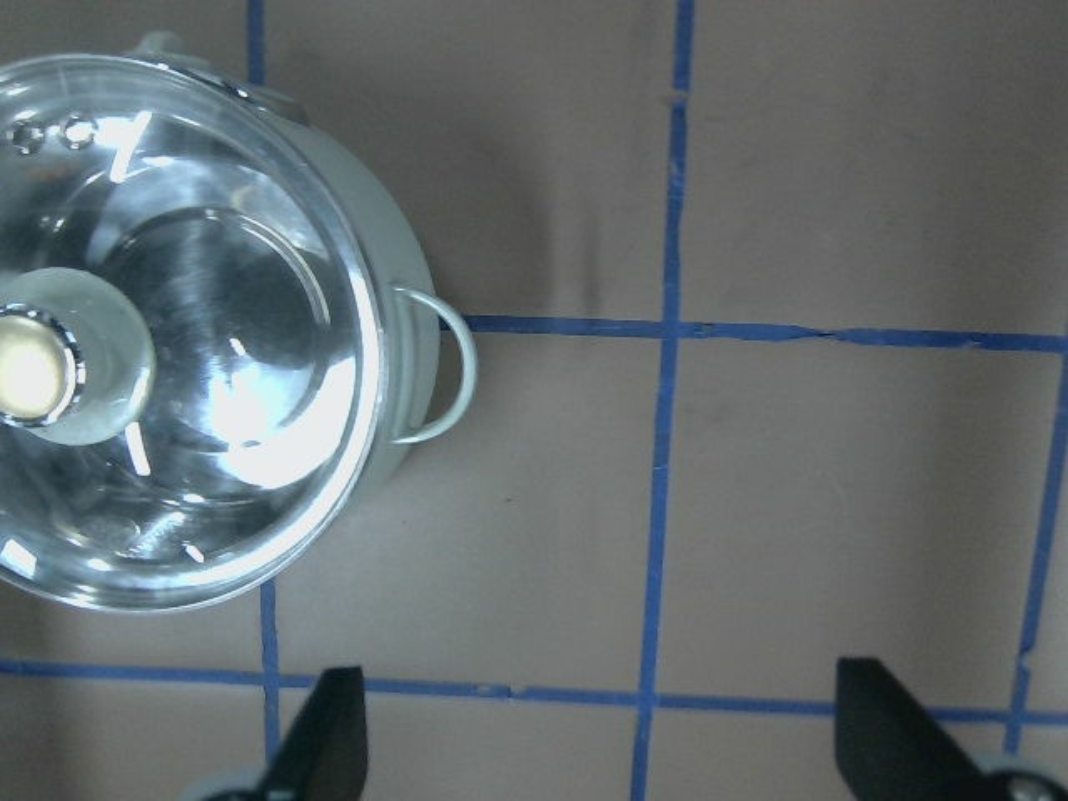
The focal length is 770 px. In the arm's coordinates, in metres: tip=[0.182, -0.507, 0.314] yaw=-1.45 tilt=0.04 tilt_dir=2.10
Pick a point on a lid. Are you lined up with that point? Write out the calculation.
Lid: at (154, 184)
Going straight down, the gripper lands at: (579, 439)
Gap right in the image ≈ -0.214 m
Gap up in the image ≈ 0.145 m
Image right, in the arm's axes = (cos(yaw), sin(yaw)) = (cos(-1.45), sin(-1.45)) = (0.121, -0.993)
Image up, in the arm's axes = (-sin(yaw), cos(yaw)) = (0.993, 0.121)
Move = gap right · image right + gap up · image up = -0.214 · (0.121, -0.993) + 0.145 · (0.993, 0.121) = (0.118, 0.230) m
Goal = tip + move = (0.182, -0.507) + (0.118, 0.230) = (0.300, -0.277) m
Distance to move = √(0.118² + 0.230²) = 0.259 m
Lined up (within 0.02 m)? 0.259 ≥ 0.02, so no
